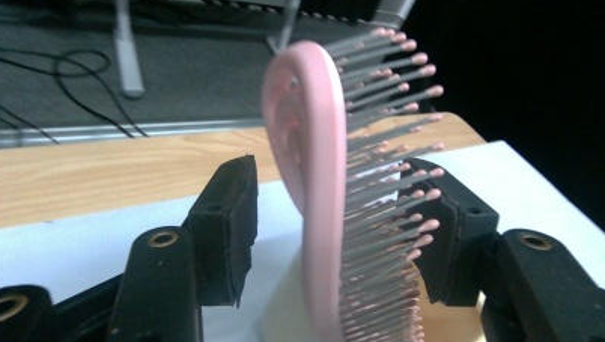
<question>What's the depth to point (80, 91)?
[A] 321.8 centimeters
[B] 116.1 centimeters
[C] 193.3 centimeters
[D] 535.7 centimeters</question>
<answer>B</answer>
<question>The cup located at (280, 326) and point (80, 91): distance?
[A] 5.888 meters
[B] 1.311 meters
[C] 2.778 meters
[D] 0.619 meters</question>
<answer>B</answer>
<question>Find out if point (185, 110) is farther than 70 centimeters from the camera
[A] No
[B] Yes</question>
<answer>B</answer>
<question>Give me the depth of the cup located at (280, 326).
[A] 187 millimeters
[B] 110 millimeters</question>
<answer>A</answer>
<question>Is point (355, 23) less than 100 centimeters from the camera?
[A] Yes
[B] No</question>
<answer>B</answer>
